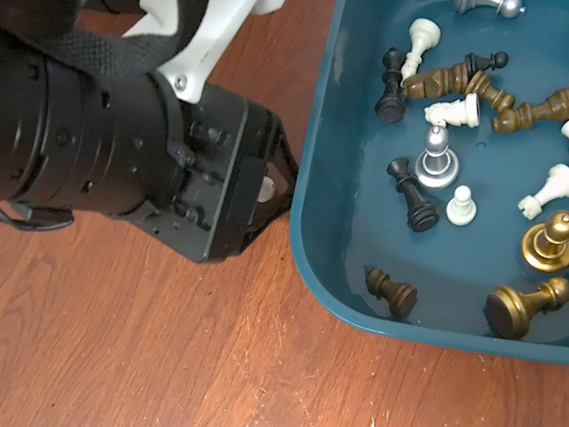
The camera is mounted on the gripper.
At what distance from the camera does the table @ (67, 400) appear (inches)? Around 11.1in.
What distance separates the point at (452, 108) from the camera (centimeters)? The point at (452, 108) sits about 25.9cm away.
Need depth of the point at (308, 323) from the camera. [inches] Its depth is about 9.7in.
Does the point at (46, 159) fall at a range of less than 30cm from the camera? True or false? True
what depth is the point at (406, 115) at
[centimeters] Its depth is about 27.8cm.
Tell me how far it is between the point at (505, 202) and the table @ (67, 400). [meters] Straight line: 0.289m.
